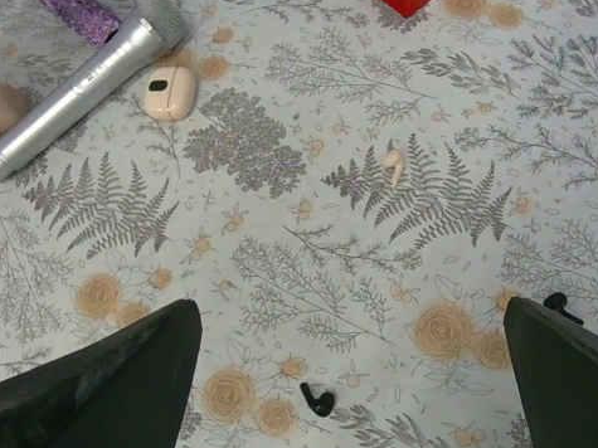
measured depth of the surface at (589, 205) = 0.411 m
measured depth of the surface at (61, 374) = 0.095 m
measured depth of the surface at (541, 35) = 0.478 m
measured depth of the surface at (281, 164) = 0.489 m
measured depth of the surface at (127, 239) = 0.495 m
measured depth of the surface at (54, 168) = 0.543 m
